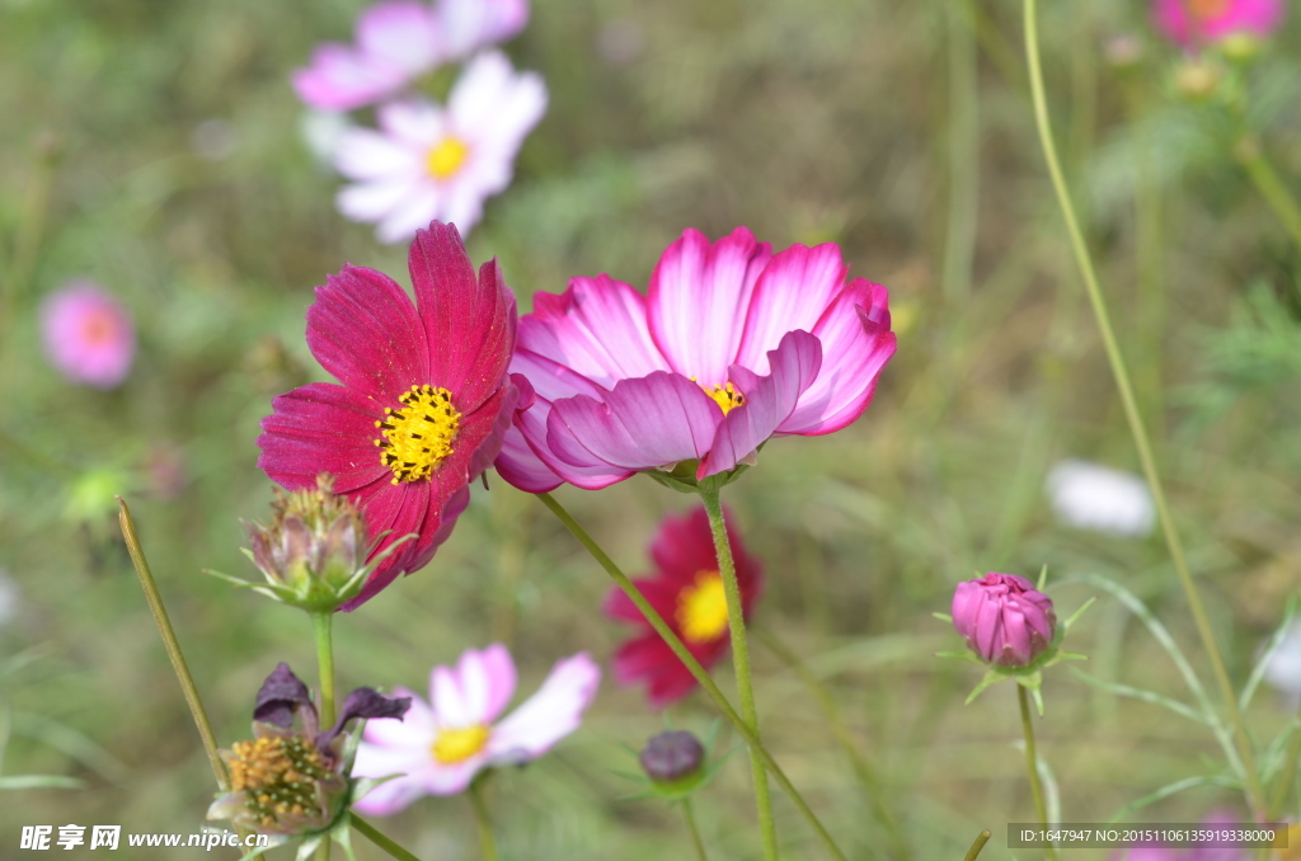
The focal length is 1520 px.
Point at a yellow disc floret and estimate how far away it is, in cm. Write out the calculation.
Position in the image: (418, 433)
Edges: (393, 483), (441, 389)
Size in the image = sqrt((441 - 393)^2 + (483 - 389)^2) = 106 px
Actual size ≈ 1.6 cm
Distance from the camera = focal length * actual size / size in the image = 1520 * 1.6 / 106 = 22.9 cm
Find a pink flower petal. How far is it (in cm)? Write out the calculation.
Position in the image: (635, 424)
Edges: (546, 436), (721, 413)
Size in the image = sqrt((721 - 546)^2 + (436 - 413)^2) = 177 px
Actual size ≈ 2.4 cm
Distance from the camera = focal length * actual size / size in the image = 1520 * 2.4 / 177 = 20.6 cm
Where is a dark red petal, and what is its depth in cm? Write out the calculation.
Position in the image: (463, 316)
Edges: (436, 221), (484, 399)
Size in the image = sqrt((484 - 436)^2 + (399 - 221)^2) = 184 px
Actual size ≈ 2.7 cm
Distance from the camera = focal length * actual size / size in the image = 1520 * 2.7 / 184 = 22.3 cm
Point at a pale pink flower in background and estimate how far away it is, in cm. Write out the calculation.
Position in the image: (470, 728)
Edges: (356, 776), (597, 667)
Size in the image = sqrt((597 - 356)^2 + (776 - 667)^2) = 265 px
Actual size ≈ 5.5 cm
Distance from the camera = focal length * actual size / size in the image = 1520 * 5.5 / 265 = 31.5 cm
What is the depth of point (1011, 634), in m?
0.22
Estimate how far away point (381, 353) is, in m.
0.24
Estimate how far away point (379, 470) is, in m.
0.24
